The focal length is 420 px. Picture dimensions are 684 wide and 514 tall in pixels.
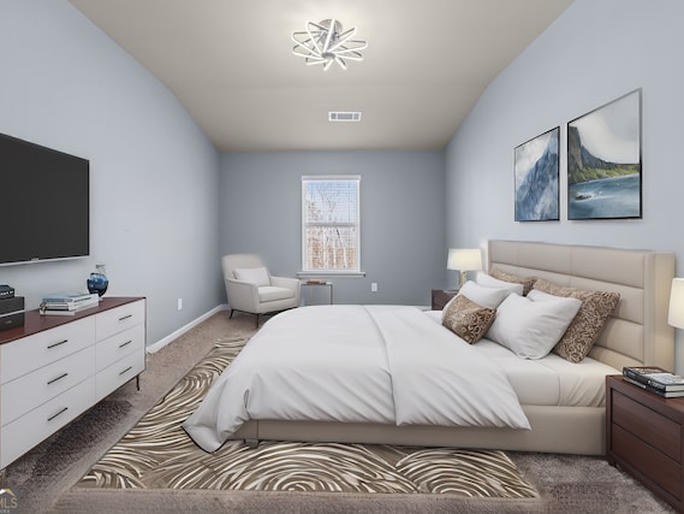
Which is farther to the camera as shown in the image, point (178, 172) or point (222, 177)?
point (222, 177)

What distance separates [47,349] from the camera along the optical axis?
2.01 meters

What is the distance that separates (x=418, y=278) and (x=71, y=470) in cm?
513

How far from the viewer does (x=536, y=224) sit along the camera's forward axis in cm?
358

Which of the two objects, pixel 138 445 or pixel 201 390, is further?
pixel 201 390

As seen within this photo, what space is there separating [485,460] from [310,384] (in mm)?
964

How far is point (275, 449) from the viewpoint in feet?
7.30

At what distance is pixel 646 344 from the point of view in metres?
2.23

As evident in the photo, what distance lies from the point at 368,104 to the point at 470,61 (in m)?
1.32

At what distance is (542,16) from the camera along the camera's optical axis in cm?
325

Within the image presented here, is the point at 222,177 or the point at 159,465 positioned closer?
the point at 159,465

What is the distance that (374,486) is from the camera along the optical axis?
1.94 metres

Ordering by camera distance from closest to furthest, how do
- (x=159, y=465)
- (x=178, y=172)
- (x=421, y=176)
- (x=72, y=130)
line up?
(x=159, y=465), (x=72, y=130), (x=178, y=172), (x=421, y=176)

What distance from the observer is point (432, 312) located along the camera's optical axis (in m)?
3.73

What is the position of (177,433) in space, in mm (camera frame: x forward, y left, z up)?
(2406, 955, -1023)

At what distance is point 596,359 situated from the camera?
254 cm

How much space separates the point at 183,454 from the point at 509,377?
1.76 meters

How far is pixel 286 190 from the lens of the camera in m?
6.43

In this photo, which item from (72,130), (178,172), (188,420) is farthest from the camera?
(178,172)

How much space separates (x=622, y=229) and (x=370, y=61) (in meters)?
2.65

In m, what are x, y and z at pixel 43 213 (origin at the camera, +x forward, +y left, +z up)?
(2.54, 1.85, 0.27)

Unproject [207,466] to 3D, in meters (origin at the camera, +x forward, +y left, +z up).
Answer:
(2.07, 0.67, -1.04)

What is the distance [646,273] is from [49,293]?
3514 mm
